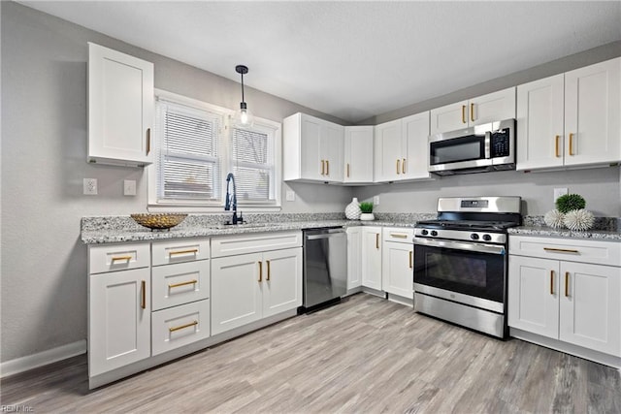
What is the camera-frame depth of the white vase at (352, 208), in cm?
388.7
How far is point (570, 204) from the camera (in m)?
2.27
